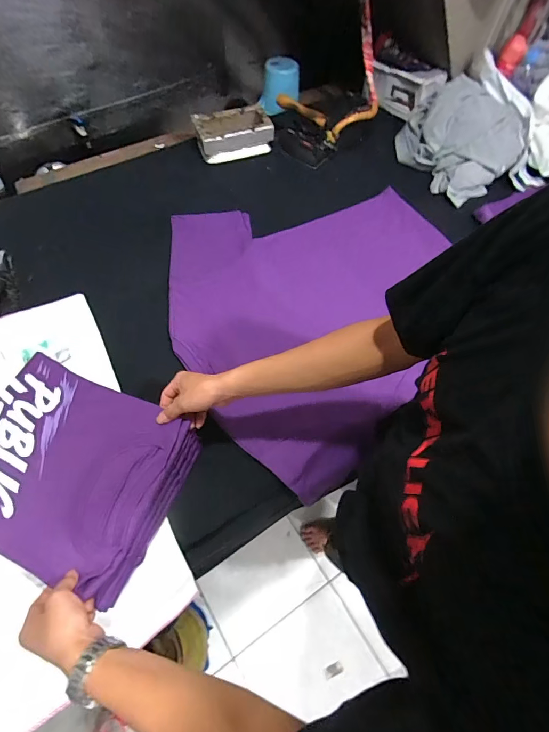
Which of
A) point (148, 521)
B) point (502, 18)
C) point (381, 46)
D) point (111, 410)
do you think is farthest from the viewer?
point (381, 46)

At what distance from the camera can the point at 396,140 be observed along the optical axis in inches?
44.58

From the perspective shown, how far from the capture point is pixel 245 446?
2.222 feet

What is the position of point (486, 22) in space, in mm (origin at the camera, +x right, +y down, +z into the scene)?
(552, -897, 958)

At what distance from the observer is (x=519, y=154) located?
102.3 cm

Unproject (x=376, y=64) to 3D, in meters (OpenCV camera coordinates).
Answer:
(0.313, -0.925, 1.127)

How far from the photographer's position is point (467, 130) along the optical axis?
96.8 cm

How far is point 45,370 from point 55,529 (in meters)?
0.266

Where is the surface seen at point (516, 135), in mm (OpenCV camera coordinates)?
(663, -634, 1008)

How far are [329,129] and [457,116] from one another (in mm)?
329

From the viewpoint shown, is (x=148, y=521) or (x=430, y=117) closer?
(x=148, y=521)

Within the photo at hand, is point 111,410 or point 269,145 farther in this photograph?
point 269,145

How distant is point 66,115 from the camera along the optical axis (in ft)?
3.961

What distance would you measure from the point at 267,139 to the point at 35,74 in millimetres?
720

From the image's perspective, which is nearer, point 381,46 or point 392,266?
point 392,266

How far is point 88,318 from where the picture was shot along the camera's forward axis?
794 mm

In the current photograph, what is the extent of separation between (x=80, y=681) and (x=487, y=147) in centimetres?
133.9

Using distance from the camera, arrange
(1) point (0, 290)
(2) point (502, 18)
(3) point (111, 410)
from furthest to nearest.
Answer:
(2) point (502, 18) > (1) point (0, 290) > (3) point (111, 410)

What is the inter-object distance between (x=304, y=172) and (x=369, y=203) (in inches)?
11.57

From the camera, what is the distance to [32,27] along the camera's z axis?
1001 mm

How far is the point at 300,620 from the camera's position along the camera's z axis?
1232mm

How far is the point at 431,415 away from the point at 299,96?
1.330 m

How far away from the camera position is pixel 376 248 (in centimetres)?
96.0
